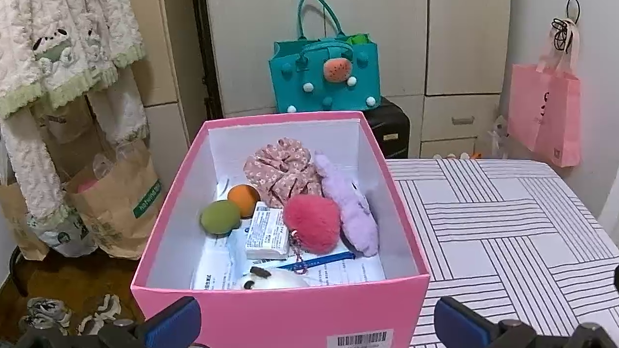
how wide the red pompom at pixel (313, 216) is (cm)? 5.4
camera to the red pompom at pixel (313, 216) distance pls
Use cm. 35.8
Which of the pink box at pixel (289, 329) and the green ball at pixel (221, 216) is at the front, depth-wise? pink box
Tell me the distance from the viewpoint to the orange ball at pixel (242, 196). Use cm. 42.8
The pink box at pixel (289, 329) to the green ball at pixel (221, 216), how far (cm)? 19.8
